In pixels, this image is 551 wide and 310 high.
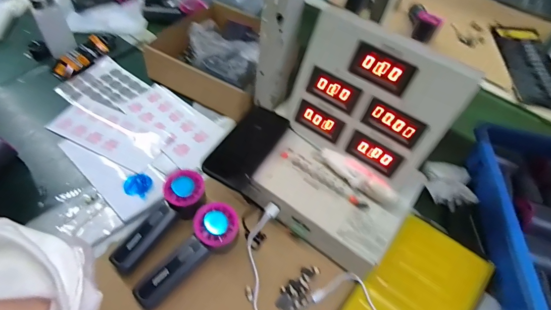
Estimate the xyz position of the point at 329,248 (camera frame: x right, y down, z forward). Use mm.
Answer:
(75, 131, 468)

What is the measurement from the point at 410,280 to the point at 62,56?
744 millimetres

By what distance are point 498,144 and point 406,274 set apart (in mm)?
292

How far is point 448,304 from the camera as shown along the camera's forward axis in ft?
1.39

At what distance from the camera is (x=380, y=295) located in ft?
1.43

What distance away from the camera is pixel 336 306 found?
431 mm

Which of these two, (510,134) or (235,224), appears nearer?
(235,224)

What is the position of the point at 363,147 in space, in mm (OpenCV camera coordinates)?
(126, -11, 493)

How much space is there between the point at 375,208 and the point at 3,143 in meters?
0.56

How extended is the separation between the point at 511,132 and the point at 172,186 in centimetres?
55.2

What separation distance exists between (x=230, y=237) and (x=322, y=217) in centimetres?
12.1

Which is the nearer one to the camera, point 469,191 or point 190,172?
point 190,172

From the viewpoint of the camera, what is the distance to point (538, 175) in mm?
538

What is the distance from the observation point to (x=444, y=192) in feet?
1.87

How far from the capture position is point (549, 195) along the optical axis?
20.52 inches

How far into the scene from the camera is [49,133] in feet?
1.79

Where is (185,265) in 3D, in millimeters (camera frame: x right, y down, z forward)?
(-116, 140, 410)

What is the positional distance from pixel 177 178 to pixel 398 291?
1.087ft

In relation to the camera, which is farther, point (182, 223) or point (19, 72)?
point (19, 72)

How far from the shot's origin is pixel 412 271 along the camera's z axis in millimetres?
445

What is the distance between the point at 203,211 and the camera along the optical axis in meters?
0.43
